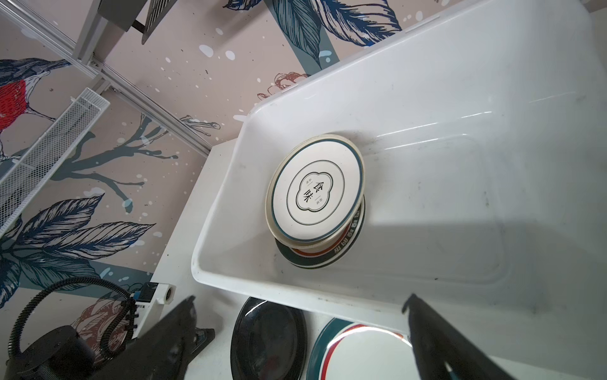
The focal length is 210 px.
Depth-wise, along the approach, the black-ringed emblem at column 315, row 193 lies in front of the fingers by 26.6 cm.
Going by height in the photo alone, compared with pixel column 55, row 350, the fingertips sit higher.
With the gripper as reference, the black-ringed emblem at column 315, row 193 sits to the right.
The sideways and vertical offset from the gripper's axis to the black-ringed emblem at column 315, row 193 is 2.5 cm right and 9.1 cm down.
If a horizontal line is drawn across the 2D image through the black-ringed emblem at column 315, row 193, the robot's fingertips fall below it.
